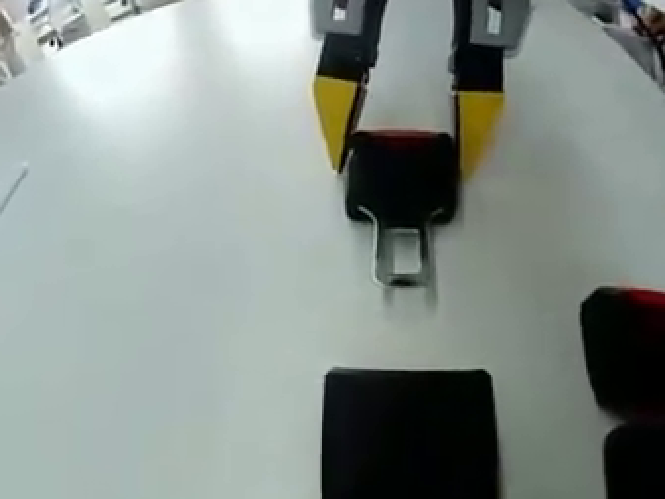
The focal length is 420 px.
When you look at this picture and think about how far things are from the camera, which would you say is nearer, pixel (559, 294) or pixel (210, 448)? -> pixel (210, 448)
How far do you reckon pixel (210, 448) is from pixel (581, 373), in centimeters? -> ~14.2 centimetres
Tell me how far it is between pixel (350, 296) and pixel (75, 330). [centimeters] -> ~13.3 centimetres
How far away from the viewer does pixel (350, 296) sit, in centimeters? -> ~16.5 centimetres
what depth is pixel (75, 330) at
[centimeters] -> ~17.3 centimetres
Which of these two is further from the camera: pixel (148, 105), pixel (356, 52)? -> pixel (148, 105)
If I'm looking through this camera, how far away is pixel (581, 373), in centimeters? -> ~13.3 centimetres
